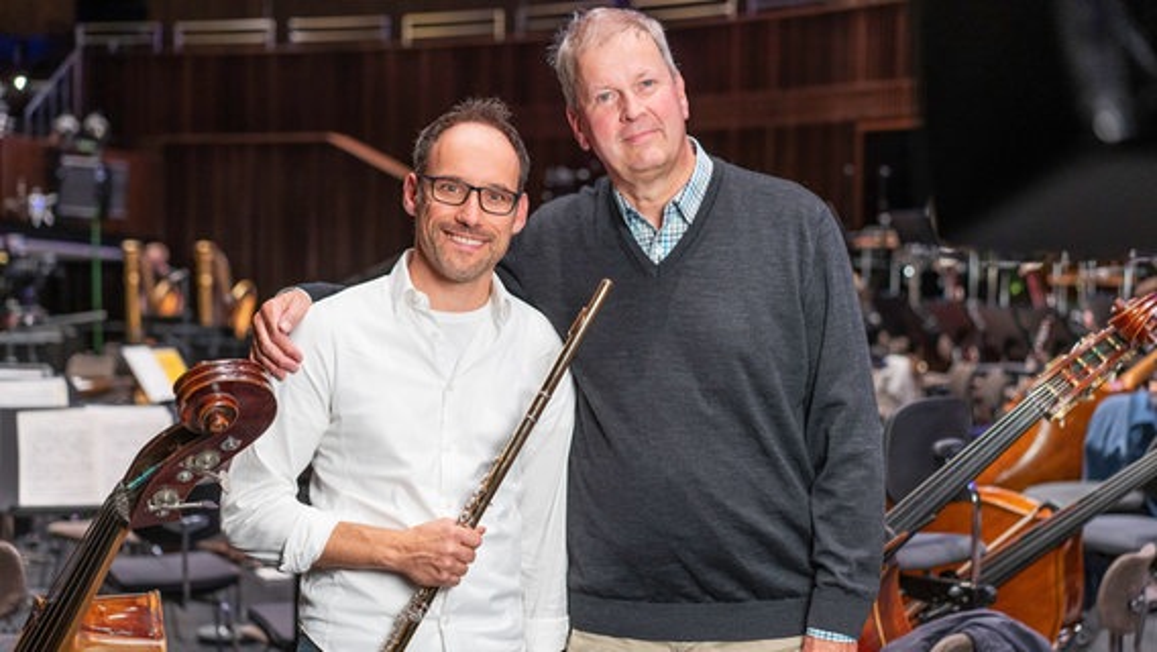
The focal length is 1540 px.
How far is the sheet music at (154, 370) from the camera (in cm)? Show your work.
Opposite edges: (128, 368), (188, 368)
True size: about 20.7 cm
Size in pixels = 188 - 128 = 60 px
Depth = focal length * true size / size in pixels = 1540 * 20.7 / 60 = 531.3 cm
